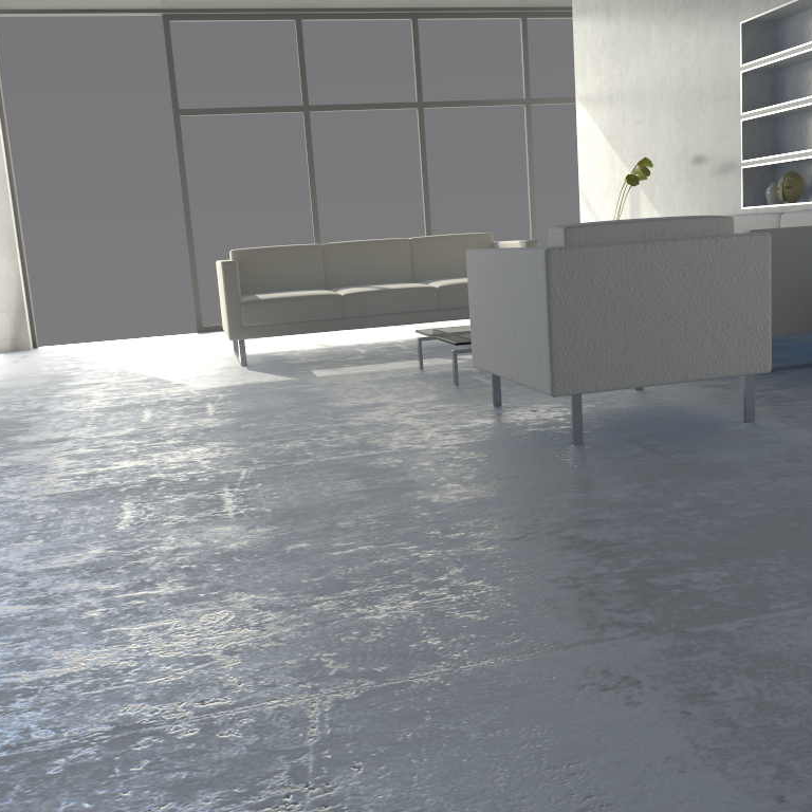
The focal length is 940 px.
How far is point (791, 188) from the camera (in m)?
4.907
